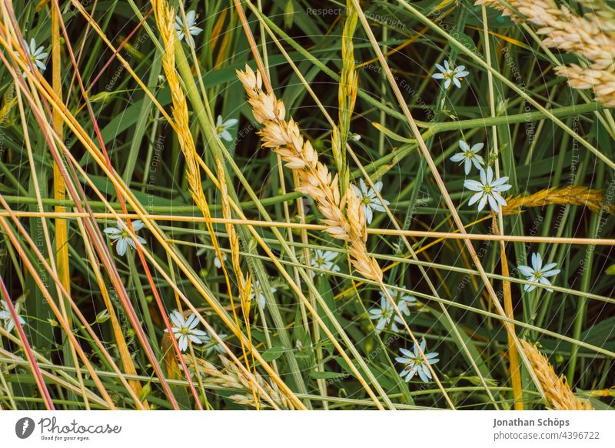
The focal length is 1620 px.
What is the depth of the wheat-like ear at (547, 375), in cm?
58.3
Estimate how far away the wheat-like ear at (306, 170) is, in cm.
54.0
